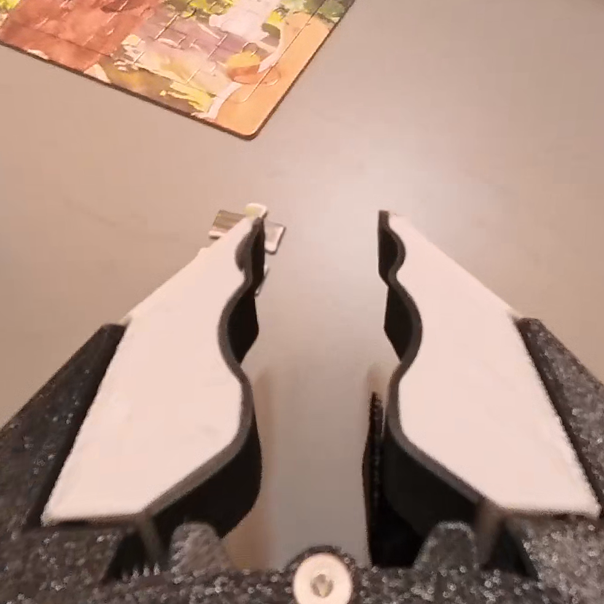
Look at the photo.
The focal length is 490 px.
Question: Given 20 inches, is the spot at x=161, y=163 nearer the camera than that?
Answer: Yes.

Question: What distance is the spot at x=550, y=192 from the camera at? Use inches.
Answer: 8.3 inches.

Question: Distance from the spot at x=153, y=448 to the spot at x=550, y=192? Use inches.
Answer: 8.0 inches.

